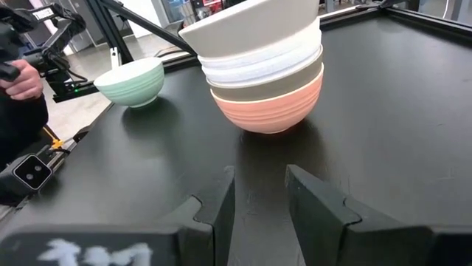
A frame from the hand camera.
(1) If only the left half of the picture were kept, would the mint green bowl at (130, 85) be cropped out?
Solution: No.
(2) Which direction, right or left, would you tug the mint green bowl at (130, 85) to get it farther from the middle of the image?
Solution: Left.
